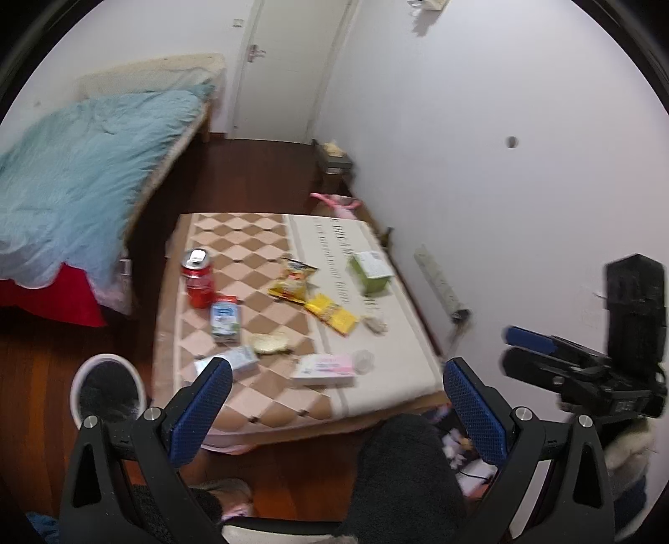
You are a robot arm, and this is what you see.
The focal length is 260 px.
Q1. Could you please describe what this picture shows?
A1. A bedroom with a bed, a cloth-covered table holding a can, packets and small boxes, and black gripper parts with blue pads in the foreground.

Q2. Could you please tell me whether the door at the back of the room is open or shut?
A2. The door is shut.

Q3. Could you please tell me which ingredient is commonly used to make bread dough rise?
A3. Yeast.

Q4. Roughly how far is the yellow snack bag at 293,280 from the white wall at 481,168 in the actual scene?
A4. ~80.3 centimeters

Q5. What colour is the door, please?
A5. The door is white.

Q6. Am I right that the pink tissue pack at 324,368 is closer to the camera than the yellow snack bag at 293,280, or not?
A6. yes

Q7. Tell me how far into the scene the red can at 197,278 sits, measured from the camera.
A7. ~39.8 centimeters

